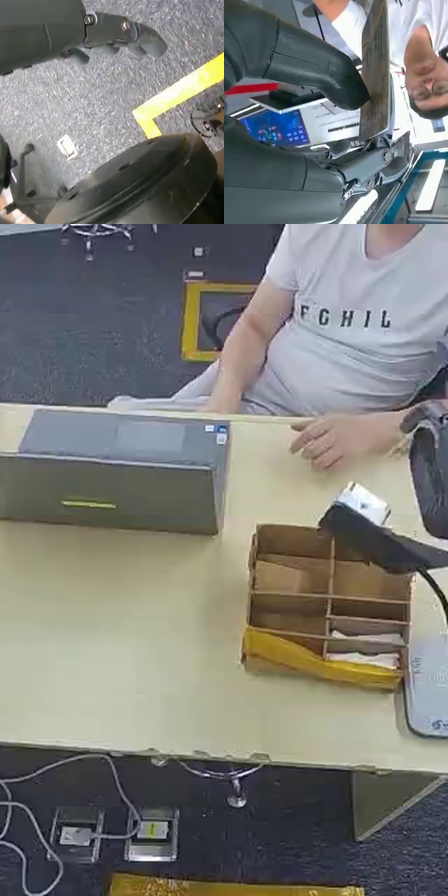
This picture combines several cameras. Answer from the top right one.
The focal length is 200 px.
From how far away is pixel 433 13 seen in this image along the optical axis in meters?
0.68

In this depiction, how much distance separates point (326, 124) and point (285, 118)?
150.9cm

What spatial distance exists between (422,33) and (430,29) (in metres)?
0.04

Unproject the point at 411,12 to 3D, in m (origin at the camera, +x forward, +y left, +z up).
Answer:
(0.670, -0.261, 0.345)

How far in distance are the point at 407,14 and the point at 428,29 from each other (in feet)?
0.33

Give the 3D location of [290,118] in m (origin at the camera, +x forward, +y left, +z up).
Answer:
(6.748, 1.409, -0.219)

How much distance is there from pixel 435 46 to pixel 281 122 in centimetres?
660.7

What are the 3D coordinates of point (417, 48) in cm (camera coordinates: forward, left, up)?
(68.4, -28.9, 22.5)

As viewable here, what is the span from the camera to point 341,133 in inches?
233.79

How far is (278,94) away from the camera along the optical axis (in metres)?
1.23

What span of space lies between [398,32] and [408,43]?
5.7 centimetres

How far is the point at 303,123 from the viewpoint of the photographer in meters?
6.66

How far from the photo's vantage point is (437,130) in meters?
4.99

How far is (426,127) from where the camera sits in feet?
16.83

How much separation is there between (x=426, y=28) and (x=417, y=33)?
4.2cm

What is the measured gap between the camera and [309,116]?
21.455 ft

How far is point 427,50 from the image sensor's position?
26.55 inches

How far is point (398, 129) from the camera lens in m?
5.23
